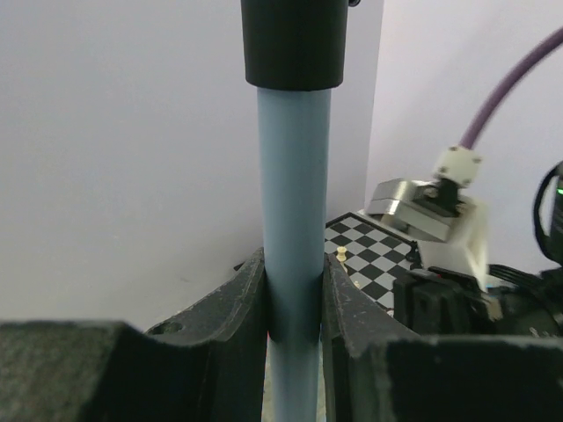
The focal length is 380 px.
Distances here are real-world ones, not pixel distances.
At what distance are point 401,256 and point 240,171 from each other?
13.47 inches

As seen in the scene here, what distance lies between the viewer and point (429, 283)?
0.663 feet

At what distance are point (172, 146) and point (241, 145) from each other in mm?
119

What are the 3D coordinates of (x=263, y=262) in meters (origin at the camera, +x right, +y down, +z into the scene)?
(-0.006, 0.017, 0.127)

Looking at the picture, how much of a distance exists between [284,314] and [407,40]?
742 mm

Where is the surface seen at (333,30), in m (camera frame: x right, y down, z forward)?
(0.012, -0.041, 0.086)

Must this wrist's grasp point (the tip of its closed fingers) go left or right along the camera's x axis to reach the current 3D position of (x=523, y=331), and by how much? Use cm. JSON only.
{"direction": "right", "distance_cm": 12.1}

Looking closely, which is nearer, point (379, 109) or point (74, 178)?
point (74, 178)

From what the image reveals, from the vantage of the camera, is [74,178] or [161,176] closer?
[74,178]

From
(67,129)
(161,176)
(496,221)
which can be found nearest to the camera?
(67,129)

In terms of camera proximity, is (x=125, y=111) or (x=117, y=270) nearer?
(x=125, y=111)

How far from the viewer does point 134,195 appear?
1.719 feet

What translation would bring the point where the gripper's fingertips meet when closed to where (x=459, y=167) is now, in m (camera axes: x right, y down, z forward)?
(0.086, -0.041, 0.042)

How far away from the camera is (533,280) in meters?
0.219

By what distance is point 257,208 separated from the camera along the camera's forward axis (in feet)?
2.256

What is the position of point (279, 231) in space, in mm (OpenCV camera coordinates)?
(0, 6, 109)

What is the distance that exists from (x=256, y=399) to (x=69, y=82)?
449 mm

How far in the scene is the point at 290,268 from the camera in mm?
114

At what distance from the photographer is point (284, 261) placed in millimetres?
113

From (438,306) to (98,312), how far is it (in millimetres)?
496

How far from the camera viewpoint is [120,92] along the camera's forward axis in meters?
0.472

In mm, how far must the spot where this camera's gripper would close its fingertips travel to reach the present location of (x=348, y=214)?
728

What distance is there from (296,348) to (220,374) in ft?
0.250

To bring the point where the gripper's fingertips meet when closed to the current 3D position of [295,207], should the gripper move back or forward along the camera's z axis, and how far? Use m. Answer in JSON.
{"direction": "back", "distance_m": 0.045}

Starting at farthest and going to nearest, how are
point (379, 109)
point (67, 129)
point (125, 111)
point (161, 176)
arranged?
point (379, 109) → point (161, 176) → point (125, 111) → point (67, 129)

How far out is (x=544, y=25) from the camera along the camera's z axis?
55.1 centimetres

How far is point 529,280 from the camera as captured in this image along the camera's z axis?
218 mm
